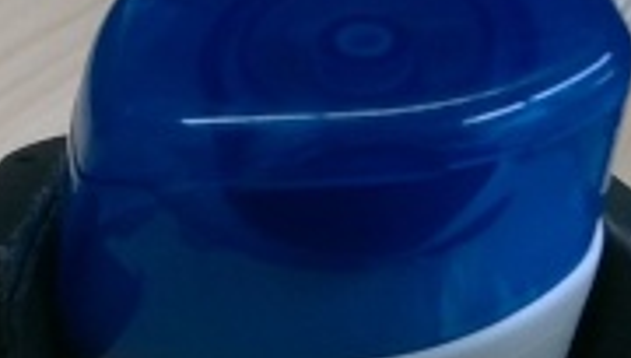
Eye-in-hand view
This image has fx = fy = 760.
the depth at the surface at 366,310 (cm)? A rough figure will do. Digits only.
7

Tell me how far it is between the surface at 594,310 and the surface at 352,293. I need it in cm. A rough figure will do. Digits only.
3

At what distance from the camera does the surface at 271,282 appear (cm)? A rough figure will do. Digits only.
7

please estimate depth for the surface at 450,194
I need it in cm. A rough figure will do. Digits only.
7

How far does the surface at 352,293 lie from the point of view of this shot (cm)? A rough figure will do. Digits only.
7

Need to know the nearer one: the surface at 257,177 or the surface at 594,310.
surface at 257,177

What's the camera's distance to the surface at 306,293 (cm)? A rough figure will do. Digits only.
7

